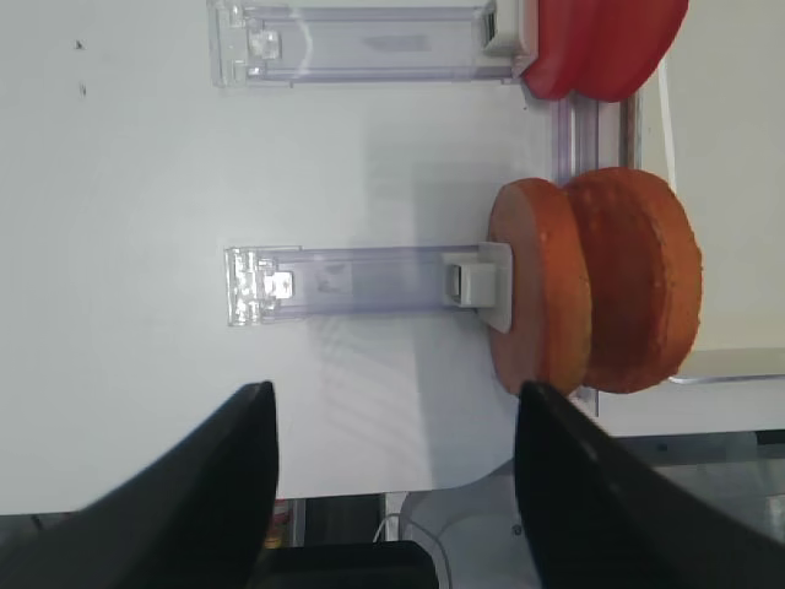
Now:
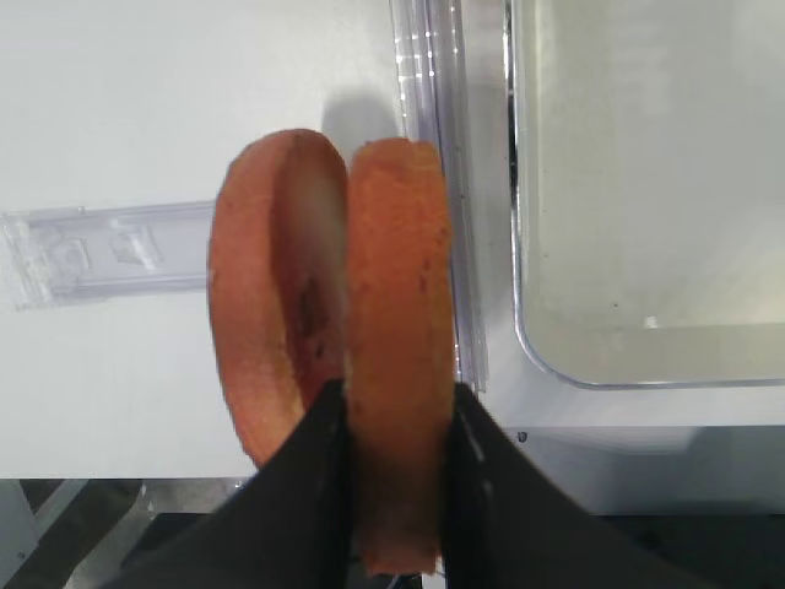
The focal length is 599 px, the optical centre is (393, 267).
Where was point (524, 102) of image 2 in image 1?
hidden
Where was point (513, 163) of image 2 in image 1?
hidden
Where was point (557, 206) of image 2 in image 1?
hidden
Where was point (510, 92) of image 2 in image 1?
hidden
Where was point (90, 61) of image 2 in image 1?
[338, 144]
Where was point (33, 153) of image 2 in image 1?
[274, 204]
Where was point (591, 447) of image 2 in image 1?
hidden
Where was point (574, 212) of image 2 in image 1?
hidden
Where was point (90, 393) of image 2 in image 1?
hidden
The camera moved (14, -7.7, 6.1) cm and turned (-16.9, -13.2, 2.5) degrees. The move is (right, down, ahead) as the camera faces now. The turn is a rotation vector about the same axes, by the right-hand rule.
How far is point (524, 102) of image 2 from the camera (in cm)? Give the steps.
Match in image 1: hidden, so can't triangulate
Estimated depth ≈ 19.5 cm
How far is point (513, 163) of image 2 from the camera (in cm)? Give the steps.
Match in image 1: hidden, so can't triangulate
Estimated depth ≈ 19.0 cm
